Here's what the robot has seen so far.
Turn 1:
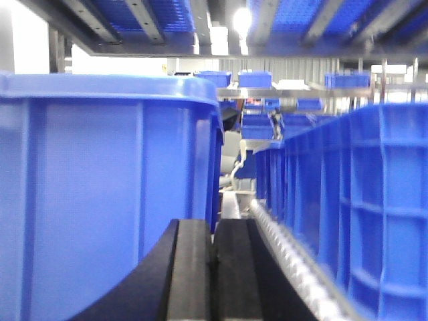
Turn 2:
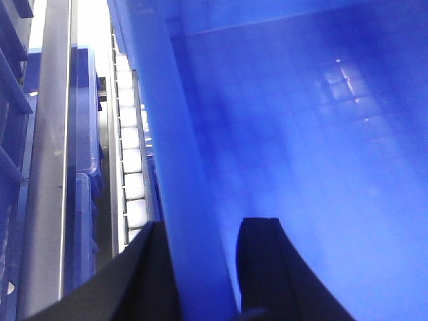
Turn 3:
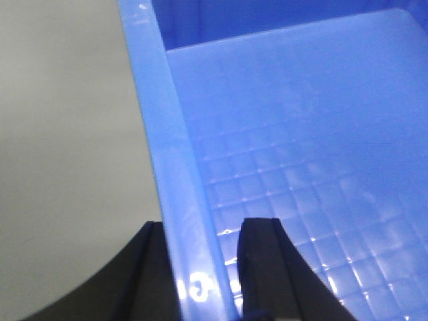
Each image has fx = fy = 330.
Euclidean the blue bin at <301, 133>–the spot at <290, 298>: 23.5 centimeters.
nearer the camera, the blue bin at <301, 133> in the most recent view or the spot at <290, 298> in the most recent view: The spot at <290, 298> in the most recent view.
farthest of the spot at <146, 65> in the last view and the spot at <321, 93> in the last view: The spot at <321, 93> in the last view.
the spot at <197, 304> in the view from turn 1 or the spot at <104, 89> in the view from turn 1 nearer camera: The spot at <197, 304> in the view from turn 1.
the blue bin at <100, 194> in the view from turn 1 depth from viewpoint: 20.9 centimeters.
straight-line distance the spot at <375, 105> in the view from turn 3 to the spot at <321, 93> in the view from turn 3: 5.1 centimeters.
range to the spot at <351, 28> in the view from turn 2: 34.5 centimeters.
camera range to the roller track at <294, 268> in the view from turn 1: 41.6 centimeters.
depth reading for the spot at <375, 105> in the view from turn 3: 31.0 centimeters.
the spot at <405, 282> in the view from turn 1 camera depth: 24.4 centimeters.
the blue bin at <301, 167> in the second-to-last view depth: 27.8 centimeters.
